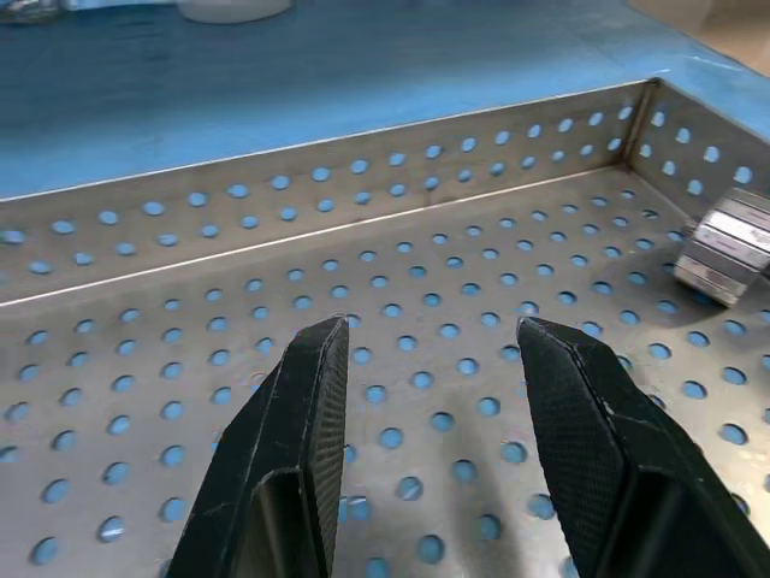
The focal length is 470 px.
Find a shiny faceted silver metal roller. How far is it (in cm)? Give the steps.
Pixel: (726, 253)
Edges: (703, 291), (756, 194)
Size in the image = √((756 − 703)² + (291 − 194)²) = 111 px
Physical size ≈ 3.4 cm
Distance from the camera = focal length × physical size / size in the image = 470 × 3.4 / 111 = 14.4 cm
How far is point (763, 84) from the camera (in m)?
0.27
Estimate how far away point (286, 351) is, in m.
0.08
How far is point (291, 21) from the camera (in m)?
0.36
